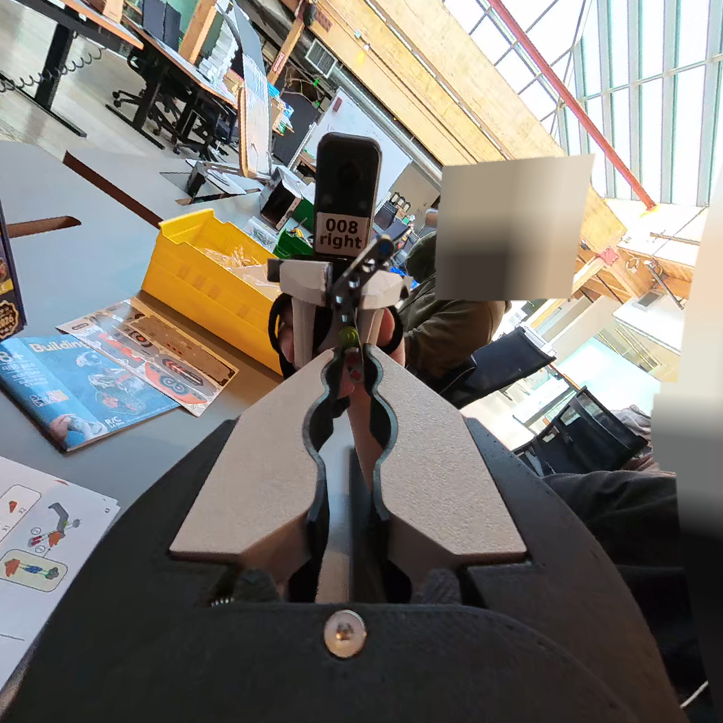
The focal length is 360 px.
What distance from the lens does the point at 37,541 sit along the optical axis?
0.226m

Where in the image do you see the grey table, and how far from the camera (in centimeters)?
[79, 255], 48.0 centimeters

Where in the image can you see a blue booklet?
[79, 385]

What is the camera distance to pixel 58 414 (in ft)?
0.968

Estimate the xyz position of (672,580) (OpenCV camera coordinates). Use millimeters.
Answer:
(250, 177, 284)

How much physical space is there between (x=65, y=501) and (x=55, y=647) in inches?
10.73

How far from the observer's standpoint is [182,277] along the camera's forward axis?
500mm

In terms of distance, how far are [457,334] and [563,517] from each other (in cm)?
118.4

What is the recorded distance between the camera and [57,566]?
0.731 feet

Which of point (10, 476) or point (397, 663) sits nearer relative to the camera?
point (397, 663)

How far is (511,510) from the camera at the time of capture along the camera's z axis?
0.070m

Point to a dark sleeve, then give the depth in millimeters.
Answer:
(614, 506), 348 millimeters

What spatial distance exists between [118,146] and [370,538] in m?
3.769

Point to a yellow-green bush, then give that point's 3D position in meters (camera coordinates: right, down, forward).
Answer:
(348, 336), at (-0.005, -0.009, 0.143)

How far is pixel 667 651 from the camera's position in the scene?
262mm

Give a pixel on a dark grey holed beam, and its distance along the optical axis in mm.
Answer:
(356,278), 138 mm

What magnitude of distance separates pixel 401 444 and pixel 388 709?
1.99 inches

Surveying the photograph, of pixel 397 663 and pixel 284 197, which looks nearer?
pixel 397 663

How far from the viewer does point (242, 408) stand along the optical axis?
464 mm

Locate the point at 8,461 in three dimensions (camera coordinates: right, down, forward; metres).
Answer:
(-0.254, 0.073, 0.251)

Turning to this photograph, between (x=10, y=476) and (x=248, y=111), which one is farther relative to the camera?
(x=248, y=111)

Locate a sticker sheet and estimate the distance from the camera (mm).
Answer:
(159,348), 442 mm

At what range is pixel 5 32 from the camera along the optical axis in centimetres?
312.7
